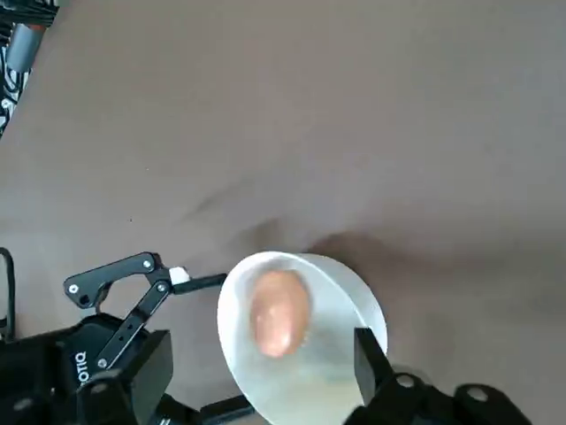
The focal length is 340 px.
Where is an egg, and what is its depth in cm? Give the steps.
Position in the image: (279, 311)
Opposite edges: (277, 357), (283, 271)
Apparent size = √((283 - 277)² + (357 - 271)²) = 86 px
Actual size ≈ 5.3 cm
Depth = focal length × actual size / apparent size = 340 × 5.3 / 86 = 21.0 cm
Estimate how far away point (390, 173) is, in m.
0.198
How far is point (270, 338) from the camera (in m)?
0.209
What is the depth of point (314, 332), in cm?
22.7
